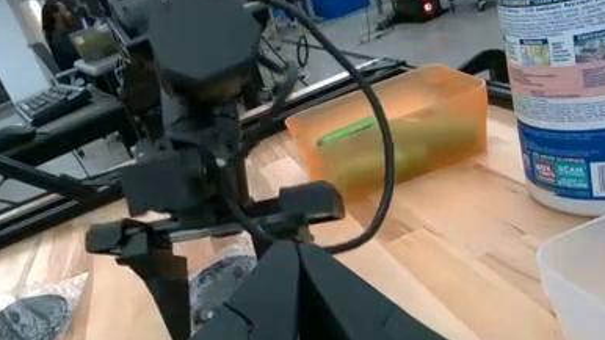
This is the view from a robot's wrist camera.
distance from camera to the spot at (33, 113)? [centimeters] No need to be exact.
Looks like 112 cm.
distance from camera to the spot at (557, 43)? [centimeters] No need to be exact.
Looks like 33 cm.
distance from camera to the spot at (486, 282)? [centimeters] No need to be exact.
Looks like 35 cm.
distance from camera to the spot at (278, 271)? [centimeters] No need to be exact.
Looks like 9 cm.
